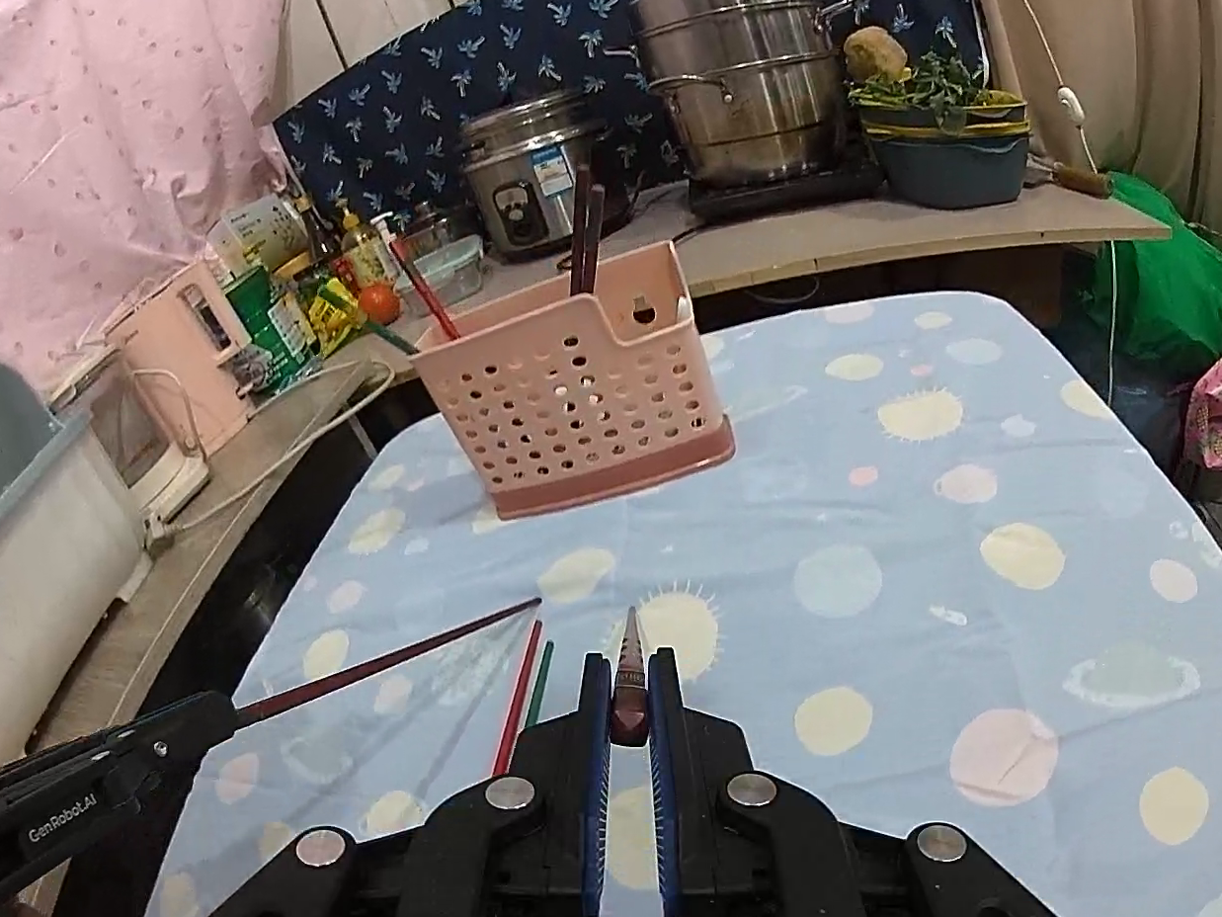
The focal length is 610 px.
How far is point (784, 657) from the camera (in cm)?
28.6
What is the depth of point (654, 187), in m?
1.117
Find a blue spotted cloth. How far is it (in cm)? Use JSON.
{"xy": [377, 140], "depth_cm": 103.0}
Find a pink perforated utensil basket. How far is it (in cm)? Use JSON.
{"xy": [569, 399], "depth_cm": 39.0}
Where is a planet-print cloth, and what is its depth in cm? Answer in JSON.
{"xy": [948, 596], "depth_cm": 27.3}
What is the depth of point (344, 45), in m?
0.940
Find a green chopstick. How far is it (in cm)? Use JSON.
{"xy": [536, 698], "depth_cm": 31.9}
